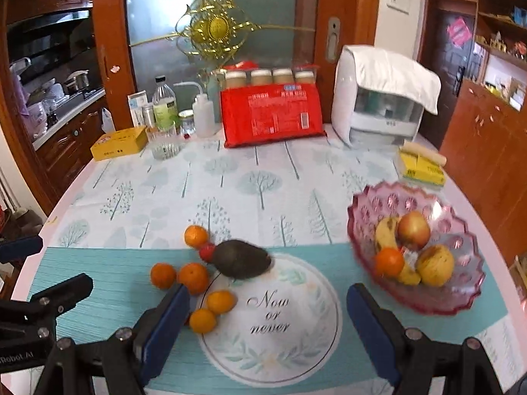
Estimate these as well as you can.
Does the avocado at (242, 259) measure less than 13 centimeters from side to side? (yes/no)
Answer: Yes.
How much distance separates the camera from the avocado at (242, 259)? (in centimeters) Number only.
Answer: 31.3
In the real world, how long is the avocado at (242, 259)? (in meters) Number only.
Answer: 0.081
